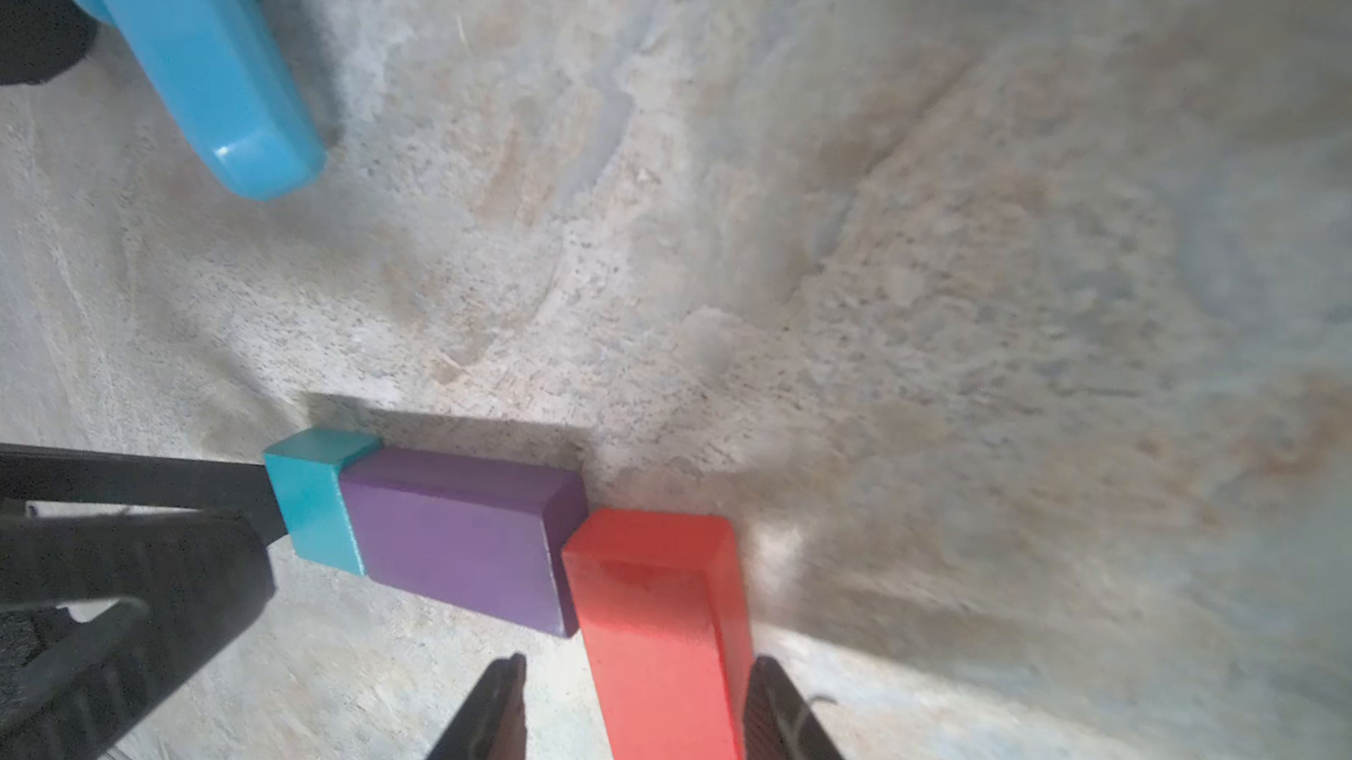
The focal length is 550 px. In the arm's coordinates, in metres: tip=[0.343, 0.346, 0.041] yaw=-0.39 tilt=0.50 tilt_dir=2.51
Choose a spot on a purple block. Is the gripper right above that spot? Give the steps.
Purple block: pixel (467, 527)
Spot straight below the gripper: (652, 650)
Offset right in the image ≈ -0.042 m
Offset up in the image ≈ 0.011 m
Image right, in the arm's axes = (cos(yaw), sin(yaw)) = (cos(-0.39), sin(-0.39)) = (0.925, -0.380)
Image up, in the arm's axes = (-sin(yaw), cos(yaw)) = (0.380, 0.925)
Move = offset right × image right + offset up × image up = -0.042 × (0.925, -0.380) + 0.011 × (0.380, 0.925) = (-0.035, 0.026) m
Target = tip + move = (0.343, 0.346) + (-0.035, 0.026) = (0.308, 0.372) m
Distance to move = √((-0.035)² + 0.026²) = 0.044 m
Lined up (within 0.02 m)? 0.044 ≥ 0.02, so no
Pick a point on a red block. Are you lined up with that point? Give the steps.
Red block: pixel (651, 565)
Spot straight below the gripper: (652, 650)
Offset right in the image ≈ 0.000 m
Offset up in the image ≈ 0.017 m
Image right, in the arm's axes = (cos(yaw), sin(yaw)) = (cos(-0.39), sin(-0.39)) = (0.925, -0.380)
Image up, in the arm's axes = (-sin(yaw), cos(yaw)) = (0.380, 0.925)
Move = offset right × image right + offset up × image up = 0.000 × (0.925, -0.380) + 0.017 × (0.380, 0.925) = (0.006, 0.016) m
Target = tip + move = (0.343, 0.346) + (0.006, 0.016) = (0.349, 0.362) m
Distance to move = √(0.006² + 0.016²) = 0.017 m
Lined up (within 0.02 m)? 0.017 < 0.02, so yes
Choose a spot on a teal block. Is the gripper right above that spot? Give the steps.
Teal block: pixel (308, 458)
Spot straight below the gripper: (652, 650)
Offset right in the image ≈ -0.093 m
Offset up in the image ≈ 0.013 m
Image right, in the arm's axes = (cos(yaw), sin(yaw)) = (cos(-0.39), sin(-0.39)) = (0.925, -0.380)
Image up, in the arm's axes = (-sin(yaw), cos(yaw)) = (0.380, 0.925)
Move = offset right × image right + offset up × image up = -0.093 × (0.925, -0.380) + 0.013 × (0.380, 0.925) = (-0.081, 0.047) m
Target = tip + move = (0.343, 0.346) + (-0.081, 0.047) = (0.262, 0.393) m
Distance to move = √((-0.081)² + 0.047²) = 0.094 m
Lined up (within 0.02 m)? 0.094 ≥ 0.02, so no
